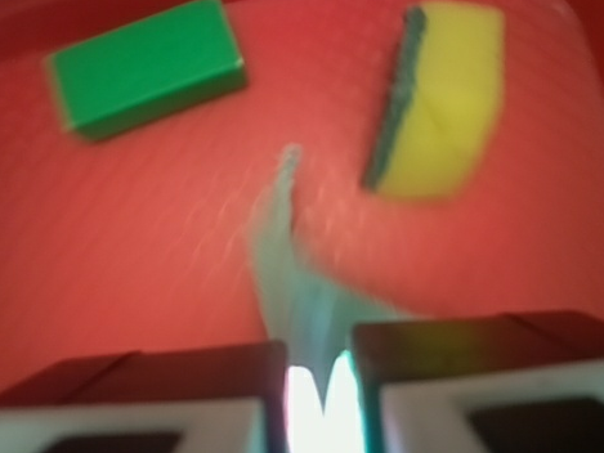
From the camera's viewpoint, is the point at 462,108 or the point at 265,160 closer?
the point at 462,108

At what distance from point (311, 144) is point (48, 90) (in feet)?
0.308

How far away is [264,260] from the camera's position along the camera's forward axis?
14.1cm

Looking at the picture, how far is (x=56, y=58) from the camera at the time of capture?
136 mm

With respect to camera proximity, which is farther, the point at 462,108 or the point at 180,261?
the point at 180,261

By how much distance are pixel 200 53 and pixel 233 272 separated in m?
0.071

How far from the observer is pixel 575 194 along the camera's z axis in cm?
14.3

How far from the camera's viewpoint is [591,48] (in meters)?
0.145

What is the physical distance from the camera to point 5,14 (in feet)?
0.449

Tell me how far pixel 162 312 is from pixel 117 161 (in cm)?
5.3

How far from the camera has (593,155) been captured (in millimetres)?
144

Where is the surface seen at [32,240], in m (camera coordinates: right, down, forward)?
(-0.091, 0.005, 0.144)

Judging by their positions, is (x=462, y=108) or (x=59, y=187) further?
(x=59, y=187)

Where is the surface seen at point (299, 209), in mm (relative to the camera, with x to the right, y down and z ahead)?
(-1, -6, 143)

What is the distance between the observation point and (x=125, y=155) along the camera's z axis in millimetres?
145

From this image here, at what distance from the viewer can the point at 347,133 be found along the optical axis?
5.71 inches

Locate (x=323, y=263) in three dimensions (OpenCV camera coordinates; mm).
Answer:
(7, 12, 141)

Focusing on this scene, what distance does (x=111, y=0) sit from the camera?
0.461 ft

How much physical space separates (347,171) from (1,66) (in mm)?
129

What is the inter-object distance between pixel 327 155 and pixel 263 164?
22 millimetres

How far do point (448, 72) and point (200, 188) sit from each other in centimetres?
8.5
